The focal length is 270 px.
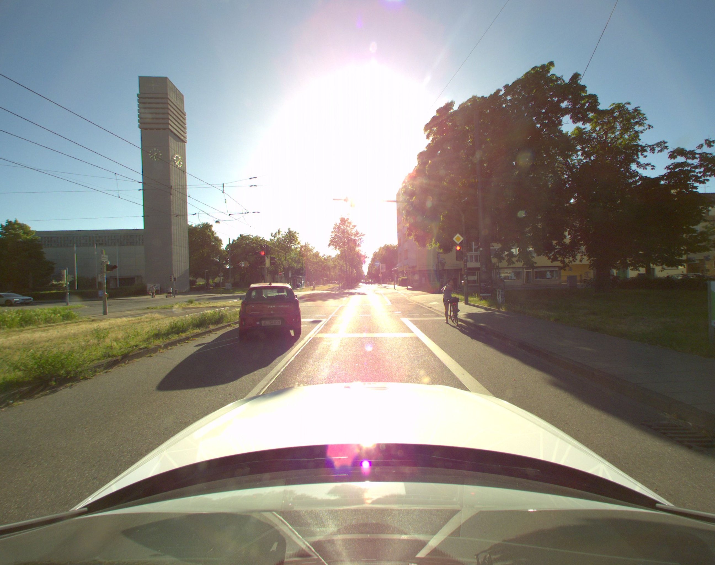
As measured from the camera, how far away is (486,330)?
300 inches

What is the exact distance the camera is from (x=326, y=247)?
176ft

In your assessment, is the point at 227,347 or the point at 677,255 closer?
the point at 227,347

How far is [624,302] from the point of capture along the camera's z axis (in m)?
12.4

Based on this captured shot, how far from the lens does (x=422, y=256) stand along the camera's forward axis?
44583mm

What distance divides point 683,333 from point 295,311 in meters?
8.86

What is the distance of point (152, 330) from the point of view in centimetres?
798

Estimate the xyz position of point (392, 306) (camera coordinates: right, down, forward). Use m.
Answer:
(1.74, 1.44, 15.48)

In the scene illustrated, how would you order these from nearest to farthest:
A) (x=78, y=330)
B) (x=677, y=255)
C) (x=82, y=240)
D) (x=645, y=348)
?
1. (x=645, y=348)
2. (x=78, y=330)
3. (x=677, y=255)
4. (x=82, y=240)

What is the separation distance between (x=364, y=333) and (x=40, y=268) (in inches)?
3171

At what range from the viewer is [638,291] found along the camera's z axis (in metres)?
17.8

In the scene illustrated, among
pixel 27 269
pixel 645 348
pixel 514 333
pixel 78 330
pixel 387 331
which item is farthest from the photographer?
pixel 27 269

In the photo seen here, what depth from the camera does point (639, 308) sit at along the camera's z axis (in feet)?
32.2

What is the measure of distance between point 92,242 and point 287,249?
50.8 metres

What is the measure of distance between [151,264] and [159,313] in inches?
1775

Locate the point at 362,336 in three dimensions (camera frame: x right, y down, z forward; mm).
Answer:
(-2, 1505, 7362)

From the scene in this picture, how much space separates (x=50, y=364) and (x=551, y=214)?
1776 centimetres

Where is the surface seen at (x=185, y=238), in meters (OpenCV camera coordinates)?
(-35.71, -8.41, 53.90)

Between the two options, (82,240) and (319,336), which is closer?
(319,336)

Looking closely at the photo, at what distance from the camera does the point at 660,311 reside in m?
8.81

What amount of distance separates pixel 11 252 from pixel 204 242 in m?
32.9

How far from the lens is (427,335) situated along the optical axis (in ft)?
24.2

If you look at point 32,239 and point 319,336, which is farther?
point 32,239
